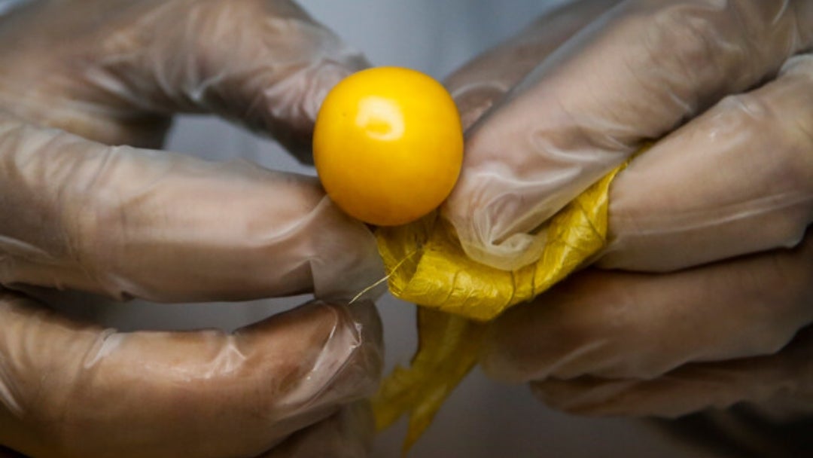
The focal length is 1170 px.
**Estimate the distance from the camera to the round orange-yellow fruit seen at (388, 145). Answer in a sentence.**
The camera is 5.3 inches from the round orange-yellow fruit seen at (388, 145).

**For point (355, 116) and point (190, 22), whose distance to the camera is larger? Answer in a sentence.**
Point (190, 22) is more distant.

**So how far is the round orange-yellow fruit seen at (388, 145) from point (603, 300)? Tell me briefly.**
1.6 inches

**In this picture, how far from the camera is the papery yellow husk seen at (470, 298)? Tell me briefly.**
Somewhere near 5.8 inches.

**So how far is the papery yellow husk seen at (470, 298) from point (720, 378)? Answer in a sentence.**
I'd say 1.7 inches.

